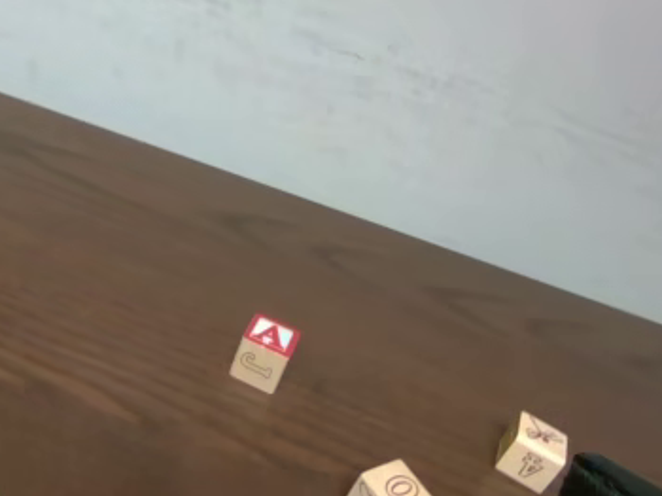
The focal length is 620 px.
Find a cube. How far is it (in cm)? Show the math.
Position in the image: (269, 339)
Opposite edges: (249, 385), (278, 323)
Size in pixels = √((278 − 249)² + (385 − 323)²) = 68 px
True size ≈ 4.1 cm
Depth = focal length × true size ÷ size in pixels = 620 × 4.1 ÷ 68 = 37.4 cm
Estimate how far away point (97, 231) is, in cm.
45.5
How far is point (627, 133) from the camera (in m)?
0.59
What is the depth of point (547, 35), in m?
0.56
